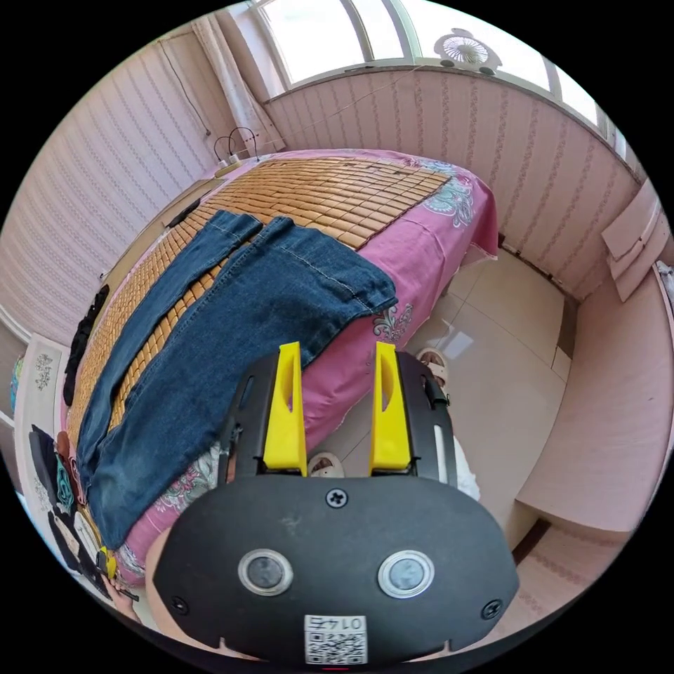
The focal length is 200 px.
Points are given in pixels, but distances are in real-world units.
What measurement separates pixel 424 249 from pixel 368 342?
163mm

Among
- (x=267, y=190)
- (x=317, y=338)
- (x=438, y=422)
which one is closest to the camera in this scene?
(x=438, y=422)

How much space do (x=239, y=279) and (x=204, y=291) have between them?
0.327 ft

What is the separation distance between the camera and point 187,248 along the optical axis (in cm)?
40.1

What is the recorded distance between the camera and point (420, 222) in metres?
0.260

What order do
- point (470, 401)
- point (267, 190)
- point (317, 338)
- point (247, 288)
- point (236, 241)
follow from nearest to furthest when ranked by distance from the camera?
point (317, 338) → point (247, 288) → point (236, 241) → point (267, 190) → point (470, 401)

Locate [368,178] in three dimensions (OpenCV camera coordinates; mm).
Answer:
(68, -369, 346)

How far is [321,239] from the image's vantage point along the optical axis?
0.264 metres

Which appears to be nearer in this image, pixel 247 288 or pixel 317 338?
pixel 317 338

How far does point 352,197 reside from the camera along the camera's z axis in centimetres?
32.0

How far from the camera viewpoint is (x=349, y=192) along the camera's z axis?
331 mm

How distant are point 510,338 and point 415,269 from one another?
72.4cm

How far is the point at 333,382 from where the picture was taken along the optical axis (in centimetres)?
22.7

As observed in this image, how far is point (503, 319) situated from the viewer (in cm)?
67.0

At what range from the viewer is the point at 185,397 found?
0.210 meters

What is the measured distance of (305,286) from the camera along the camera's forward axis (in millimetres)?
235

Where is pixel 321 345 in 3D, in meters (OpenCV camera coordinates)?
(-0.018, 0.002, 0.211)

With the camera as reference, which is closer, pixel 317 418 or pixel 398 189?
pixel 317 418

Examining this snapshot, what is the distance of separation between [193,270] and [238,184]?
1.724 feet

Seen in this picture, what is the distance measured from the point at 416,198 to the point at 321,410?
0.385 metres

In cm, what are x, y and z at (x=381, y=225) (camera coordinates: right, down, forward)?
(6.7, -18.1, 26.4)

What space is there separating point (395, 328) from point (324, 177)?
1.426 feet

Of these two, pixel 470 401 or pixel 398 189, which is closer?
pixel 398 189
